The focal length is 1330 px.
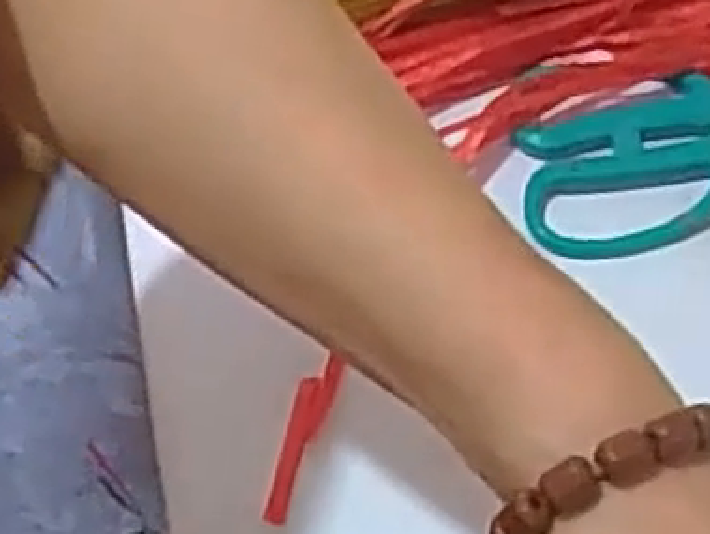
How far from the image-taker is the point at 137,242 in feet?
1.55

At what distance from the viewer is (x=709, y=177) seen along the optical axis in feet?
1.52

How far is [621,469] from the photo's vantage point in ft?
0.69

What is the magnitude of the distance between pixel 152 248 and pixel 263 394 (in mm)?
67

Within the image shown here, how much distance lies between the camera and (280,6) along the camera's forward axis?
0.877ft

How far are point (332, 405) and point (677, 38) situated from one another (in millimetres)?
188

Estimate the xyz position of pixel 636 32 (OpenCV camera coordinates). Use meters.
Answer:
(0.104, -0.086, 0.487)

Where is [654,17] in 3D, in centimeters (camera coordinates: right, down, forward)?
(11.1, -9.2, 48.8)

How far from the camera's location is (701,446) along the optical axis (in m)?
0.22

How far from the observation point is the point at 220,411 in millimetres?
447

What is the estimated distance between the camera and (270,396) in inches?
17.55

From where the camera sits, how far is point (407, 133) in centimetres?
25.8

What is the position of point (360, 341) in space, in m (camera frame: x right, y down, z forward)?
(0.001, 0.014, 0.255)

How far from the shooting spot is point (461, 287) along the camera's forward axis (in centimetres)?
23.1
